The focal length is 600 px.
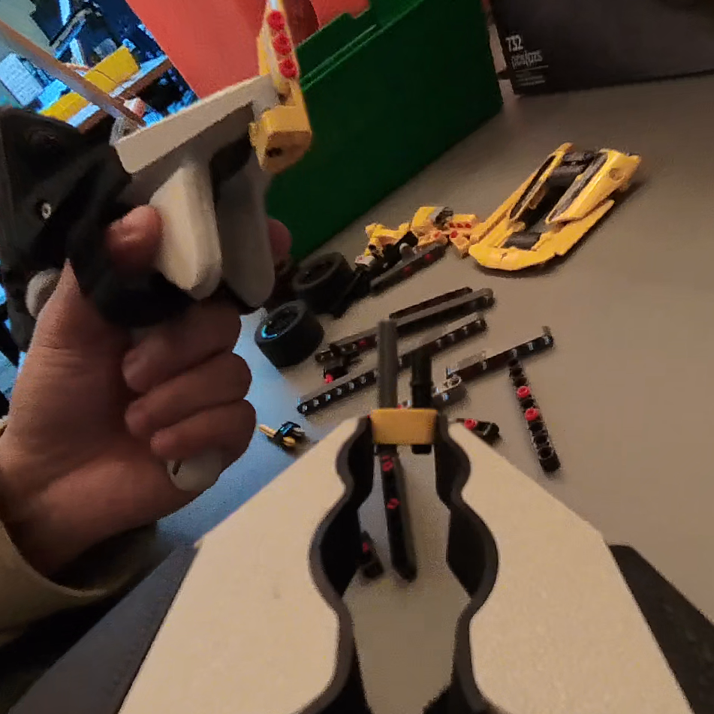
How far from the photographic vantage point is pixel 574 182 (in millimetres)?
366

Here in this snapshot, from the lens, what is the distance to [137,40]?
14.197 ft

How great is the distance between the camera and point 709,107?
38.8 centimetres

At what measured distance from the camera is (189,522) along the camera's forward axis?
338 mm

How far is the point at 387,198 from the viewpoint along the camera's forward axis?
0.559 metres

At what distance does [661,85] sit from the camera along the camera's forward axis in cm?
44.8

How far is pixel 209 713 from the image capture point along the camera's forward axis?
0.064 meters

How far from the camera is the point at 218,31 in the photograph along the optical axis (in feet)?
2.621

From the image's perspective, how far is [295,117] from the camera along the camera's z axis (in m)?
0.220
